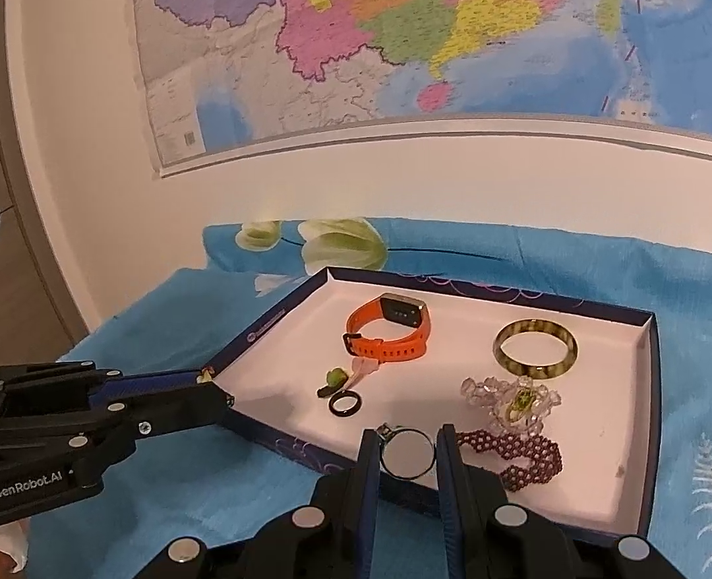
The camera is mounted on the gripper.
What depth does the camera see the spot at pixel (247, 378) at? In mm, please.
306 mm.
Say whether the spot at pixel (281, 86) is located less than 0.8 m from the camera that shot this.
Yes.
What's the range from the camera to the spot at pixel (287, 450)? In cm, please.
22.3 cm.
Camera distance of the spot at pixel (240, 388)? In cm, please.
29.9 cm.
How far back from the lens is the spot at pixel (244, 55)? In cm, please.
44.2 cm.
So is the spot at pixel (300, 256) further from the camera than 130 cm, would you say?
No.
